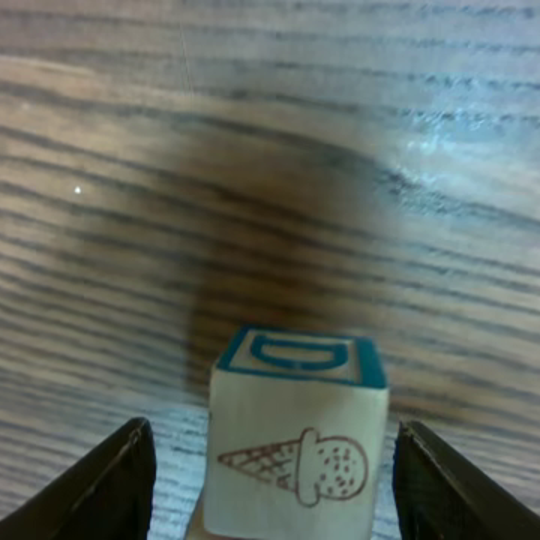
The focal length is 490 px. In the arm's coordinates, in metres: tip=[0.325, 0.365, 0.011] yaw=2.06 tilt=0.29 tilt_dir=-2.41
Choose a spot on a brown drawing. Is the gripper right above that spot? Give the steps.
Brown drawing: pixel (317, 467)
Where the gripper would land: (270, 446)
Error right in the image ≈ 0.009 m
Error up in the image ≈ 0.004 m
Image right, in the arm's axes = (cos(yaw), sin(yaw)) = (cos(2.06), sin(2.06)) = (-0.470, 0.883)
Image up, in the arm's axes = (-sin(yaw), cos(yaw)) = (-0.883, -0.470)
Move = error right × image right + error up × image up = 0.009 × (-0.470, 0.883) + 0.004 × (-0.883, -0.470) = (-0.008, 0.006) m
New position = tip + move = (0.325, 0.365) + (-0.008, 0.006) = (0.317, 0.371) m
Length of the move = √((-0.008)² + 0.006²) = 0.010 m
Lined up (within 0.02 m)? 0.010 < 0.02, so yes
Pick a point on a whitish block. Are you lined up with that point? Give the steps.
Whitish block: pixel (297, 387)
Where the gripper would land: (270, 446)
Error right in the image ≈ 0.005 m
Error up in the image ≈ 0.018 m
Image right, in the arm's axes = (cos(yaw), sin(yaw)) = (cos(2.06), sin(2.06)) = (-0.470, 0.883)
Image up, in the arm's axes = (-sin(yaw), cos(yaw)) = (-0.883, -0.470)
Move = error right × image right + error up × image up = 0.005 × (-0.470, 0.883) + 0.018 × (-0.883, -0.470) = (-0.018, -0.004) m
New position = tip + move = (0.325, 0.365) + (-0.018, -0.004) = (0.307, 0.361) m
Length of the move = √((-0.018)² + (-0.004)²) = 0.018 m
Lined up (within 0.02 m)? 0.018 < 0.02, so yes
